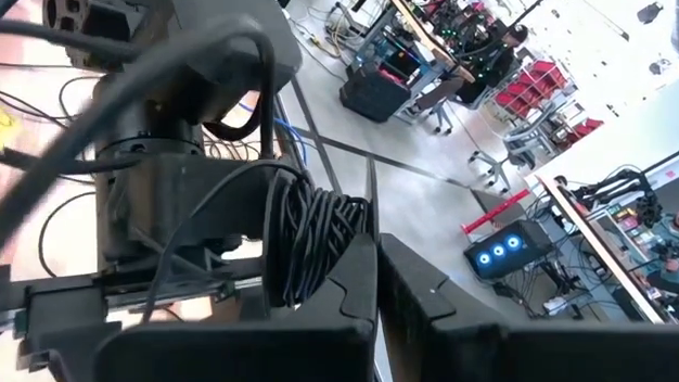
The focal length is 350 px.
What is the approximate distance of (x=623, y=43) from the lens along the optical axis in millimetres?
3865

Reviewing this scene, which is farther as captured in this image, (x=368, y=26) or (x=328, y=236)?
(x=368, y=26)

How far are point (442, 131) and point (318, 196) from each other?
4177 mm

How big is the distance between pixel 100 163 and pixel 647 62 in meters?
5.24

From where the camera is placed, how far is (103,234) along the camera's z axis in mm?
160

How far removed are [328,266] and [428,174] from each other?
3112mm

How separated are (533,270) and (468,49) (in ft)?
6.87

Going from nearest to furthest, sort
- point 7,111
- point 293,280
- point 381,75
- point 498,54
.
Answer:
1. point 293,280
2. point 7,111
3. point 381,75
4. point 498,54

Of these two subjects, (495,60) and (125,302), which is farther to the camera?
(495,60)

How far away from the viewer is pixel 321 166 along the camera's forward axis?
2.10 meters

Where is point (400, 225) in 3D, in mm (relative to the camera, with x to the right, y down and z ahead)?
(401, 222, 2294)

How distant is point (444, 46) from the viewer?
9.985ft

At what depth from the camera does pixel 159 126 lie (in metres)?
0.17

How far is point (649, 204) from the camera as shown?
248.0 centimetres

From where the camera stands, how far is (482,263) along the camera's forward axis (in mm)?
2534

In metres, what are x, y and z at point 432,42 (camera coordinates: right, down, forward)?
(0.758, -1.211, 2.828)

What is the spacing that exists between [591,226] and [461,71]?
1.63 meters

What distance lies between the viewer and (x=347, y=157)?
235.6 centimetres

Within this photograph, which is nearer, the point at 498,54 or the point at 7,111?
the point at 7,111

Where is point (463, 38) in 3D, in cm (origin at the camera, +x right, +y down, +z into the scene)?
(116.2, -142.7, 323.1)

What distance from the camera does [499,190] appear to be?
4081 mm

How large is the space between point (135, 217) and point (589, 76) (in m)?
5.17

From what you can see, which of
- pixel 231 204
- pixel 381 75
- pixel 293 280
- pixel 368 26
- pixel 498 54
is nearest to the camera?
pixel 293 280
